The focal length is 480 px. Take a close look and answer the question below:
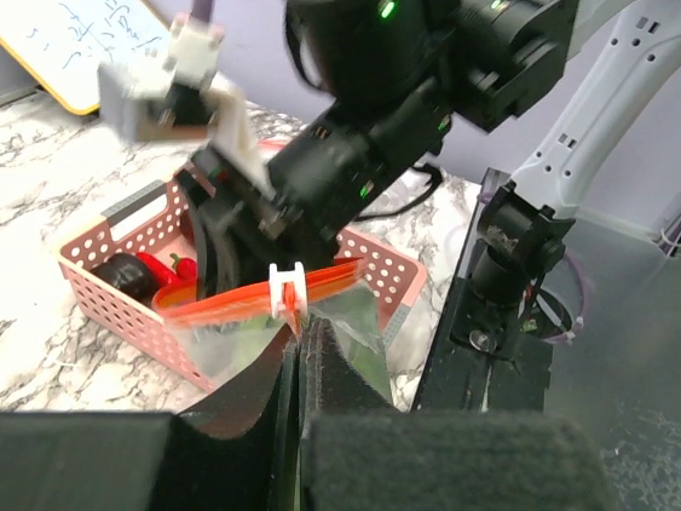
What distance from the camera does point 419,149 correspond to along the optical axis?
26.1cm

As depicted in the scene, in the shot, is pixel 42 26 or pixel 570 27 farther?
pixel 42 26

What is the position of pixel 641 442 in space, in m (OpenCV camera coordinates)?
(0.300, 0.186, 0.470)

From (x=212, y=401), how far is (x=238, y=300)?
0.075 meters

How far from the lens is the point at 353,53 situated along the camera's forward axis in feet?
0.668

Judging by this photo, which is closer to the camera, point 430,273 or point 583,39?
point 583,39

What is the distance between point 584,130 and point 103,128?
0.637 meters

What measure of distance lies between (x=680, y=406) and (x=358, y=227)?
16.47 inches

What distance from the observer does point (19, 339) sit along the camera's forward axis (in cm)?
42.2

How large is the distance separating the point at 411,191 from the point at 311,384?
26.01 inches

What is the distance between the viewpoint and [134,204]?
467mm

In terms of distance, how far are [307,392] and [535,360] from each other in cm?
49.6

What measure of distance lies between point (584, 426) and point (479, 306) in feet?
0.536

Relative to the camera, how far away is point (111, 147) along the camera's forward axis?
670 mm

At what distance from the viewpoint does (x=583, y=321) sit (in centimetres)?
58.2

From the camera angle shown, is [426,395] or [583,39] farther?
[426,395]

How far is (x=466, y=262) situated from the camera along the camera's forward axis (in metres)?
0.632

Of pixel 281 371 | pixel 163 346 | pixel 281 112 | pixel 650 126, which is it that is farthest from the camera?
pixel 281 112

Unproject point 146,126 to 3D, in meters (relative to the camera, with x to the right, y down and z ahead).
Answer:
(-0.074, -0.049, 0.179)

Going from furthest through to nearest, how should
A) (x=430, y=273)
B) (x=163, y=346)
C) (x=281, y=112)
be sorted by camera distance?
(x=281, y=112)
(x=430, y=273)
(x=163, y=346)

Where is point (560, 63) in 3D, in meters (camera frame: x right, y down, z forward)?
(0.118, -0.103, 0.258)

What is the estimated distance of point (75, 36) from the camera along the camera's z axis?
0.721 meters

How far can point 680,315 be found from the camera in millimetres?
627
